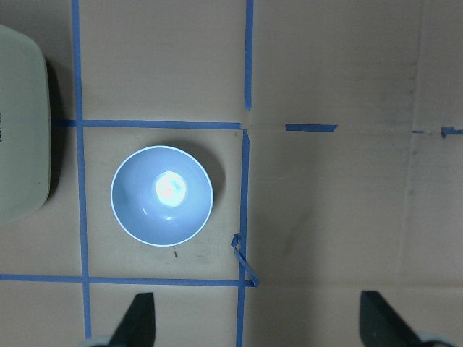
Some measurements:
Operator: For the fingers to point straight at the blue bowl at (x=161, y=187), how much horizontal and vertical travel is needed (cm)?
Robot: 11.8 centimeters left and 0.3 centimeters up.
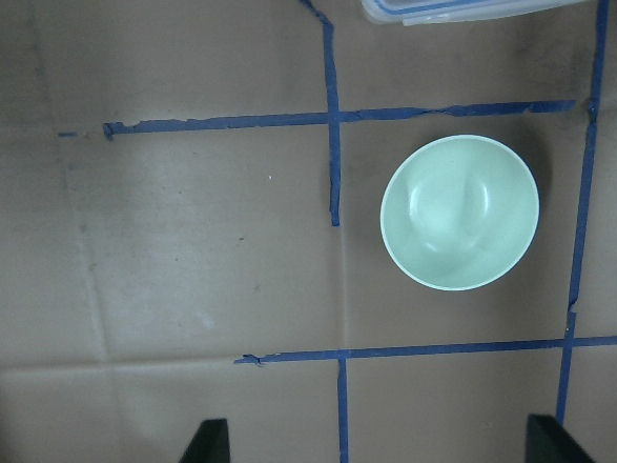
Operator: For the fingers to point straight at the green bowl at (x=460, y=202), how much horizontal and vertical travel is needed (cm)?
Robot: 10.2 centimeters right and 7.7 centimeters up.
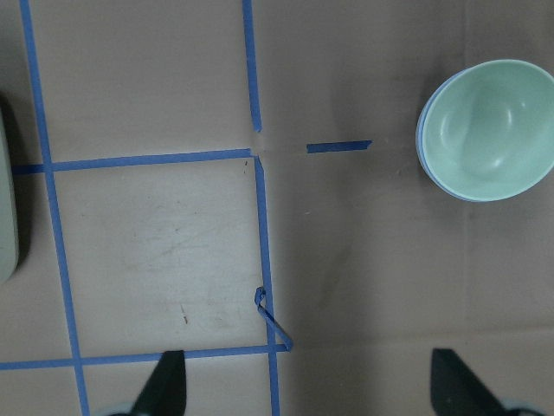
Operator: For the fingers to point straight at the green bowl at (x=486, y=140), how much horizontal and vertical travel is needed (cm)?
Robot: 21.5 centimeters right and 10.3 centimeters up.
